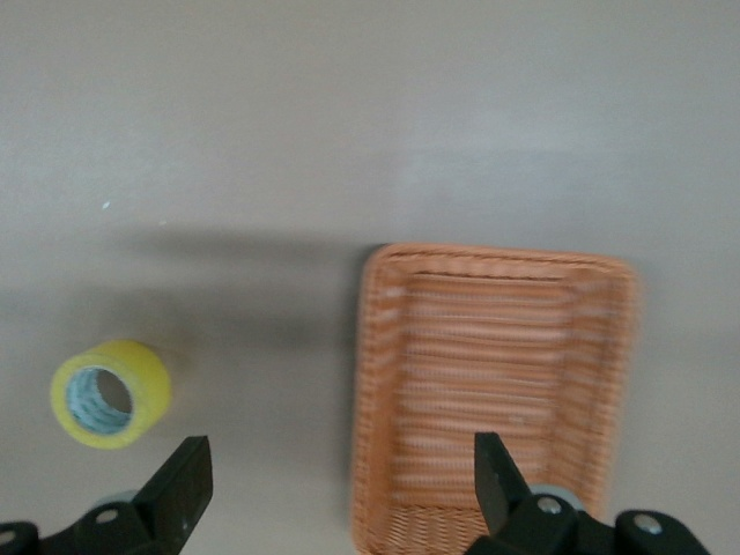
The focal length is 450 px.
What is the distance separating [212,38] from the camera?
1.431ft

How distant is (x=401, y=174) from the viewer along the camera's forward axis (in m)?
0.446

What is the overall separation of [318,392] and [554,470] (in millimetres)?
268

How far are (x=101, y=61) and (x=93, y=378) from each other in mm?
337

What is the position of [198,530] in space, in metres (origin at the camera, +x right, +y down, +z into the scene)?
(-0.208, 0.299, 0.528)

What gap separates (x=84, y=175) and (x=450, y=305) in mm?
409

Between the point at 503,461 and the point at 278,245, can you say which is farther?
the point at 278,245

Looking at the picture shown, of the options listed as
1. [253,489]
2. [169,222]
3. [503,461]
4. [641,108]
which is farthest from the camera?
[253,489]

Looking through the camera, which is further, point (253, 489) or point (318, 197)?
point (253, 489)

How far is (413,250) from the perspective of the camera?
415 millimetres

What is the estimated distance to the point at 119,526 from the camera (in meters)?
0.099

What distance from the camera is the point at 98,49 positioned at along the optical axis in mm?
445

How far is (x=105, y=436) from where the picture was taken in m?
0.461

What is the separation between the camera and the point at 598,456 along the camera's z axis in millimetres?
421

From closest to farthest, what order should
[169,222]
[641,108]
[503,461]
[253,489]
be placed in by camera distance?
[503,461], [641,108], [169,222], [253,489]

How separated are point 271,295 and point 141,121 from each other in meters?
0.221

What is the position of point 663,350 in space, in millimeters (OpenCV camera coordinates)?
(301, 74, 461)

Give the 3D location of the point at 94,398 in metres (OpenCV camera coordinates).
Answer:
(-0.313, 0.134, 0.497)

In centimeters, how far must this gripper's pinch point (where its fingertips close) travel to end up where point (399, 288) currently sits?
29.8

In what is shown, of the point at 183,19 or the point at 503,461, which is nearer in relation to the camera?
the point at 503,461

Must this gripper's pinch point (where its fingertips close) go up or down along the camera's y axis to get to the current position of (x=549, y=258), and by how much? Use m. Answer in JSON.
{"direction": "up", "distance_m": 0.079}

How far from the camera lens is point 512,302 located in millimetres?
458

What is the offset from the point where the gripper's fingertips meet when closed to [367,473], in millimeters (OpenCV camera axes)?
(5, 134, 281)

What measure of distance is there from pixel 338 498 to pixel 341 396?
0.410 feet

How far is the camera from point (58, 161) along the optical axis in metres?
0.469

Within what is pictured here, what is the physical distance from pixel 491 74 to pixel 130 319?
46.0cm

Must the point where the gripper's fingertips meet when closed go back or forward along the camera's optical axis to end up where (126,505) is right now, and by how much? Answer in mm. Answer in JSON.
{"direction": "back", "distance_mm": 55}
